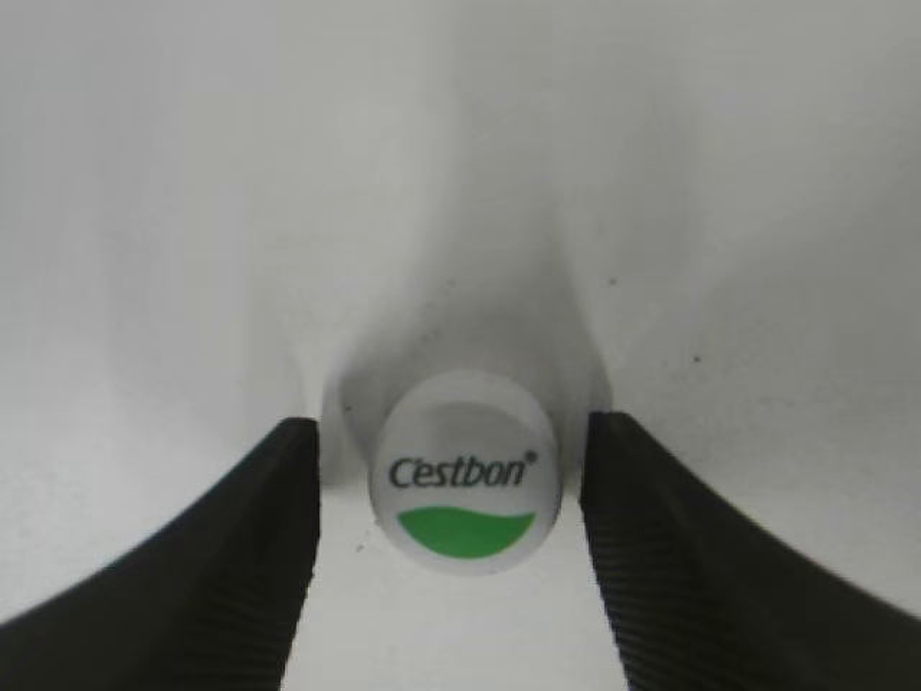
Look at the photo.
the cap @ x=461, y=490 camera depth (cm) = 10.0
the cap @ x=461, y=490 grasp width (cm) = 2.8
